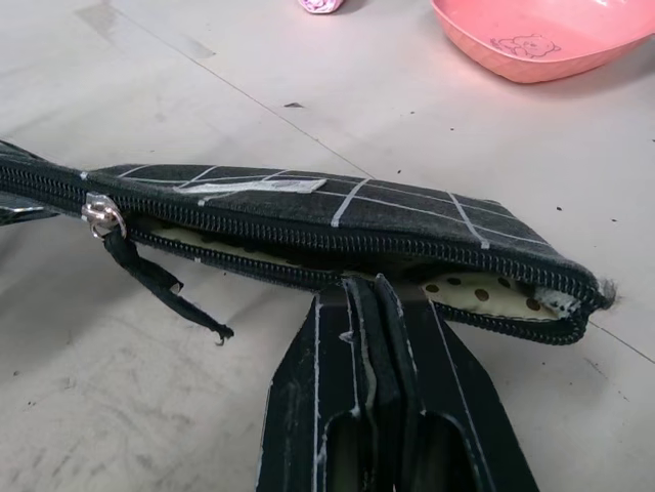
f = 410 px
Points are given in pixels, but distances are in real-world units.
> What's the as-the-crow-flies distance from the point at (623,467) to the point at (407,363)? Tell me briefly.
Around 13.4cm.
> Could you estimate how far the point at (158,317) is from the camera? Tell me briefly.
19.4cm.
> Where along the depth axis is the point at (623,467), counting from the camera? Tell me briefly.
That's 13.9cm.
